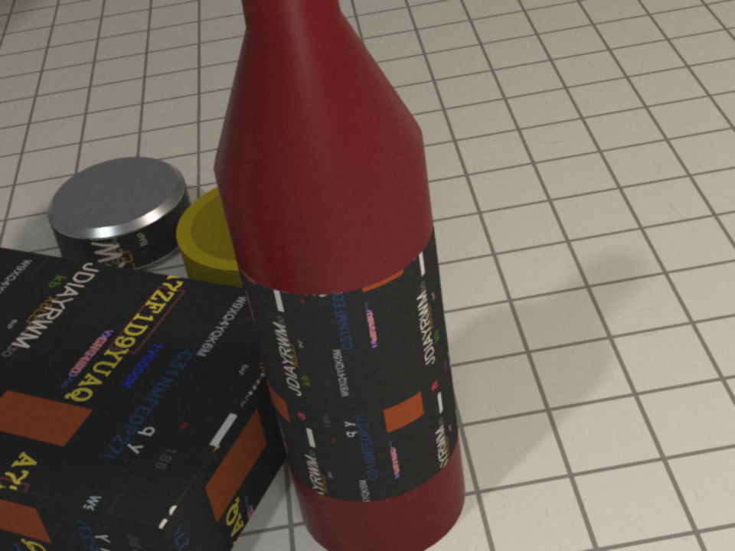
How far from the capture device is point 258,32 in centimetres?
37.0

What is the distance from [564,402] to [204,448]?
0.180 metres

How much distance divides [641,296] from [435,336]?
0.205m

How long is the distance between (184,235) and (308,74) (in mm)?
272

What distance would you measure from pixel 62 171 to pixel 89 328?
0.266 m

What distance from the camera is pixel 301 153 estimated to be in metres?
0.376

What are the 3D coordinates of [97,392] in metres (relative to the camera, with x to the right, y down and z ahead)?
(-0.122, 0.053, 0.520)

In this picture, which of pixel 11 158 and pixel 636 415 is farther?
pixel 11 158

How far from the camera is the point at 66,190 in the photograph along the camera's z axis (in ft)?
2.312

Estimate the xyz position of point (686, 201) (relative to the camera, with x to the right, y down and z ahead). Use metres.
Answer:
(0.186, -0.043, 0.670)

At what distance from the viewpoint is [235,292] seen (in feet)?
1.854

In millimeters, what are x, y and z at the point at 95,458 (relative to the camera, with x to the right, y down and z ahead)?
(-116, 78, 487)

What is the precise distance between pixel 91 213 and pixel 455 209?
218mm

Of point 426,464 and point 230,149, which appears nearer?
point 230,149

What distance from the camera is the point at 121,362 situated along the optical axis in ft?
1.754

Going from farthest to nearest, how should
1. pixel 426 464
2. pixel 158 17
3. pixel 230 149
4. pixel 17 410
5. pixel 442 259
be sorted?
1. pixel 158 17
2. pixel 442 259
3. pixel 17 410
4. pixel 426 464
5. pixel 230 149

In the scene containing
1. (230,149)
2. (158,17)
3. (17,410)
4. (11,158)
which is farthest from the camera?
(158,17)

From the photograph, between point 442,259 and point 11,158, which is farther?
point 11,158

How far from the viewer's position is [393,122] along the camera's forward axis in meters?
0.390

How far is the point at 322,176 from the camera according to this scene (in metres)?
0.378

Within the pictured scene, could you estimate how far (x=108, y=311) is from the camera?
1.859ft

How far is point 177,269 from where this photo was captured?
26.94 inches

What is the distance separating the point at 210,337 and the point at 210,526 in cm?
9.4
